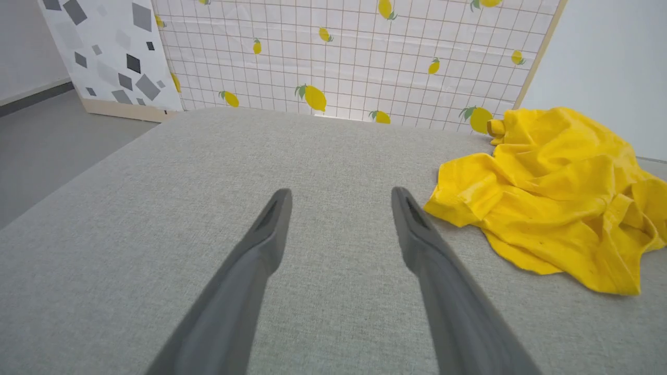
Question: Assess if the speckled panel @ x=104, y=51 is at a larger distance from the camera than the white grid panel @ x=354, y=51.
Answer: Yes.

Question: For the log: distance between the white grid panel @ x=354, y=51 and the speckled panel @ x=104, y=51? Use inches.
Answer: 38.1 in.

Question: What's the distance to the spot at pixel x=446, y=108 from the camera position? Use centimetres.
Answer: 86.4 cm.

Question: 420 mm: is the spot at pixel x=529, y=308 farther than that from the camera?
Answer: No.

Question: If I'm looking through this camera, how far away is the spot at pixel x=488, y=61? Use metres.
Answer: 0.760 m.

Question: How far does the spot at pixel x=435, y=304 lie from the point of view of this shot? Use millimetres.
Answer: 67 mm.

